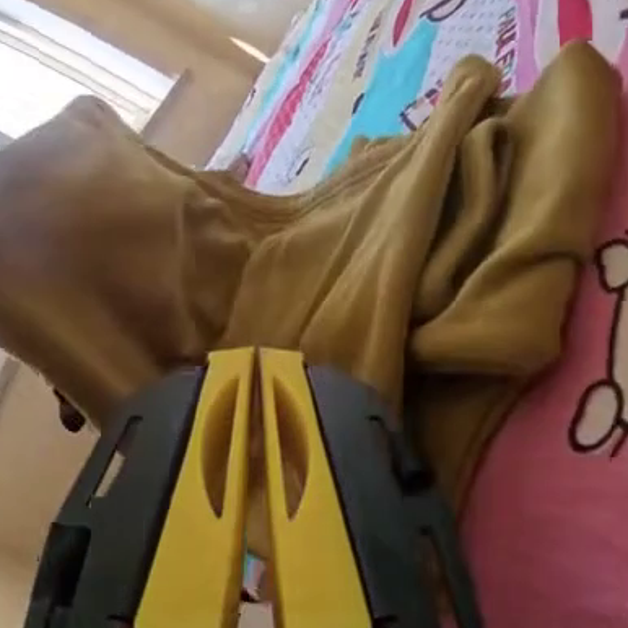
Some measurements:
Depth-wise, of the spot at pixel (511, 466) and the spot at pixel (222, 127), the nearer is the spot at pixel (511, 466).
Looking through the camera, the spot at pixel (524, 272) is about 13.5 cm away.
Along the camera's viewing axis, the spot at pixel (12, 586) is 107.9 cm out.
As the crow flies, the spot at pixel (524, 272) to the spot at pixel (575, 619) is 9.8 cm.
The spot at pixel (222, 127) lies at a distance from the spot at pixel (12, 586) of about 192.2 cm.
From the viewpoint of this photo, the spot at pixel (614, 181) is 15.2 cm away.
